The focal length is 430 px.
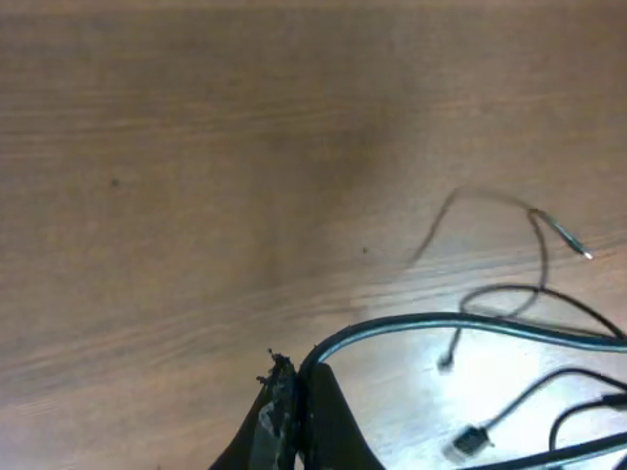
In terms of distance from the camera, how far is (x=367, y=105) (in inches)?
15.23

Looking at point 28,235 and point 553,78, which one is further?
point 553,78

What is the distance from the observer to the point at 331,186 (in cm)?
37.7

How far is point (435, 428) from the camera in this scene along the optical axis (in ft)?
1.35

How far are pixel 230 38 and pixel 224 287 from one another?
207 mm

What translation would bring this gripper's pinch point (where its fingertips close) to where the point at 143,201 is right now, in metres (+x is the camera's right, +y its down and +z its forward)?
(-0.132, -0.060, 0.237)

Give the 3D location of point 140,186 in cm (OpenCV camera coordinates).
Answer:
(-13.6, -3.8, 33.1)

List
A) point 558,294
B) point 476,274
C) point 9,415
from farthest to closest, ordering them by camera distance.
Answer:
point 558,294 → point 476,274 → point 9,415

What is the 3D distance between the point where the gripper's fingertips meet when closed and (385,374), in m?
0.32

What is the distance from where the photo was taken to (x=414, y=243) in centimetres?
40.1

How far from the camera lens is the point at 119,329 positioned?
327 mm

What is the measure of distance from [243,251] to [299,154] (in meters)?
0.10

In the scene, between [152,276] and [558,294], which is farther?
[558,294]

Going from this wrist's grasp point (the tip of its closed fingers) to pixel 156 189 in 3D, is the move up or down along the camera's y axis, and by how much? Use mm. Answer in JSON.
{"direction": "up", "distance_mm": 70}

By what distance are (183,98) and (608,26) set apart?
47.0cm

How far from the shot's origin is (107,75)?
324mm

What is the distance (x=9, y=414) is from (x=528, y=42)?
0.57 meters

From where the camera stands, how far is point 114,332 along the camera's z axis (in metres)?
0.33

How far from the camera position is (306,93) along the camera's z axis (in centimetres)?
37.0

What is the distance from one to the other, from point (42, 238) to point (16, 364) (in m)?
0.10

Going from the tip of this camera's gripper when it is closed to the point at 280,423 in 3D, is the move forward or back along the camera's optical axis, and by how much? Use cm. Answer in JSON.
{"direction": "back", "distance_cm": 2.9}

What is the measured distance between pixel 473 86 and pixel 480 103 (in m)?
0.02

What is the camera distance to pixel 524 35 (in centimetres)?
43.8

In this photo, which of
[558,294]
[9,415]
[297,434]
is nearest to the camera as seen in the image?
[297,434]

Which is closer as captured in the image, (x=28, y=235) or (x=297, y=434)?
(x=297, y=434)

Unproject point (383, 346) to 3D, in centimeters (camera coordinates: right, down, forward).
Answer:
(6.5, 10.3, 39.3)

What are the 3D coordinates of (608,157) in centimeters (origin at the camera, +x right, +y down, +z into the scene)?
(32.9, -8.7, 47.2)
